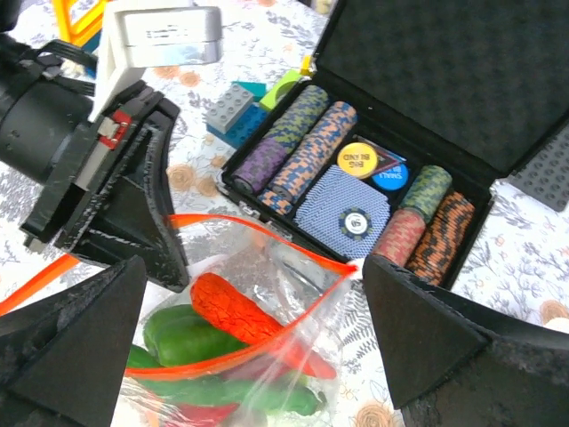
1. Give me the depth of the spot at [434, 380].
Close to 9.3 centimetres.
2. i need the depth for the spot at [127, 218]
22.5 centimetres.
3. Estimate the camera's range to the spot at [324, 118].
I'd say 50.1 centimetres.
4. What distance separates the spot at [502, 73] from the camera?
Somewhere near 45.1 centimetres.
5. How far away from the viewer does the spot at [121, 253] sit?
I'd say 23.5 centimetres.
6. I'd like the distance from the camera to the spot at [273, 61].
Estimated at 58.2 centimetres.
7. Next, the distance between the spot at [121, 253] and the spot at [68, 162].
~7.5 centimetres
